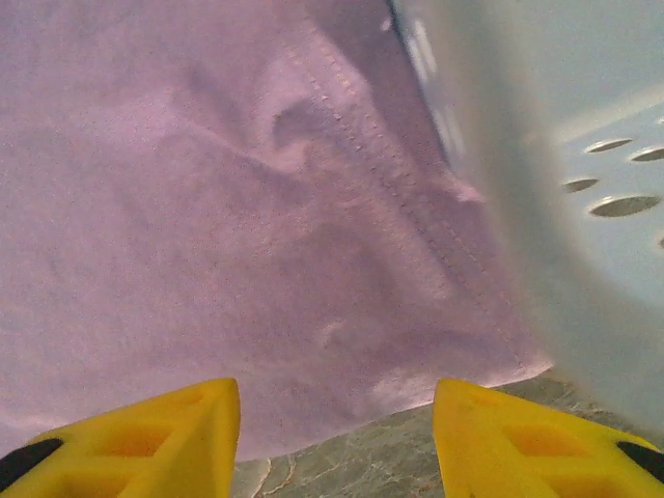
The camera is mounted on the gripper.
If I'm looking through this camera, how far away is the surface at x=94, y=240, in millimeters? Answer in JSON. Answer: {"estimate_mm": 126}
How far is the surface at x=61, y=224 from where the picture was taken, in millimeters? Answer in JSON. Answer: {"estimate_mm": 125}
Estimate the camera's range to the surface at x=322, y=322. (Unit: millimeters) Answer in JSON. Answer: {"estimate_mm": 126}
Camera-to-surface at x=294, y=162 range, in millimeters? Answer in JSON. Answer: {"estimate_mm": 113}
